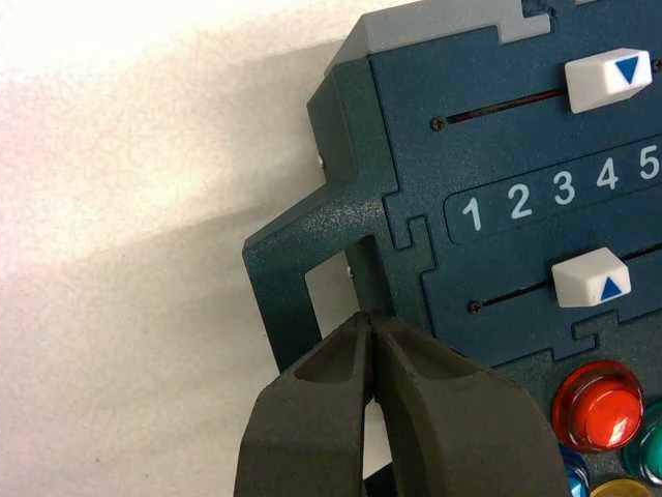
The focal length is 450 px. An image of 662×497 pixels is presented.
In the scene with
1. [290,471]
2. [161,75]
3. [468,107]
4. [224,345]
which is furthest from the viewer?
[224,345]

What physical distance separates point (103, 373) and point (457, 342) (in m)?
0.164

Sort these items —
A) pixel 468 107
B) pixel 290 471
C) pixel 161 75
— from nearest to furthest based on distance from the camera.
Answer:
pixel 290 471
pixel 468 107
pixel 161 75

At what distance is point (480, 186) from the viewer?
0.130 metres

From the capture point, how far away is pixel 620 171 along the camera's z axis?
136mm

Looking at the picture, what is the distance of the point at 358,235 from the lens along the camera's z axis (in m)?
0.127

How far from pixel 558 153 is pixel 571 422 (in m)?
0.087

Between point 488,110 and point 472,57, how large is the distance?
1.5 cm

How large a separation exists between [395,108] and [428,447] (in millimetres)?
86

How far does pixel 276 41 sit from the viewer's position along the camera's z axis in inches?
7.64

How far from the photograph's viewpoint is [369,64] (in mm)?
120

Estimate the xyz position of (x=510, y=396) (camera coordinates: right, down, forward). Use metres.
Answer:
(0.033, 0.027, 0.080)

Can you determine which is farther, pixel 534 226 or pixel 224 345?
pixel 224 345

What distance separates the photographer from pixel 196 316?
0.692 feet

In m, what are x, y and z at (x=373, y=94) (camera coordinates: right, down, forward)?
(0.012, -0.042, 0.121)

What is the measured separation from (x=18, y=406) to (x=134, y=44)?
0.171 m

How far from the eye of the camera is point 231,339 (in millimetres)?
215

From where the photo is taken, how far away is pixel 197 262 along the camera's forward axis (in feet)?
0.679

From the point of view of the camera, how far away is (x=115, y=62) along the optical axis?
0.188 metres

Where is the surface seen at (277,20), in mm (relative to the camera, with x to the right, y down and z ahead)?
(-23, -98, 192)

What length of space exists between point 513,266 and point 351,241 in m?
0.051

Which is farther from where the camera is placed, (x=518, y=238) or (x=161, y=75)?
(x=161, y=75)

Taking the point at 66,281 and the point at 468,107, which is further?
the point at 66,281
